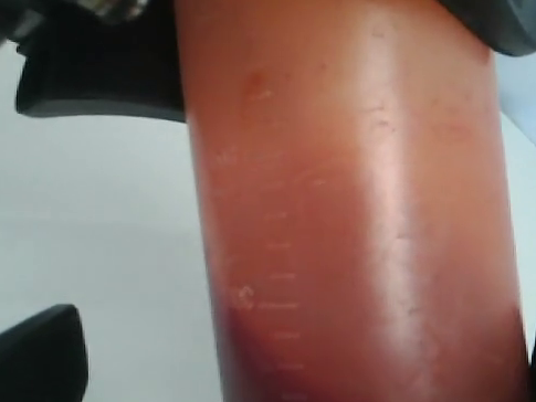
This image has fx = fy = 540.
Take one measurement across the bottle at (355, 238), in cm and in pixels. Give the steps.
Physical span ≈ 5.1 cm
Edges: (207, 255), (510, 221)
Apparent span = √((510 - 207)² + (255 - 221)²) = 305 px
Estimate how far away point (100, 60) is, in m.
0.106
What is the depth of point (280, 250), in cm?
8.1
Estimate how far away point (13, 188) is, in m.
0.381
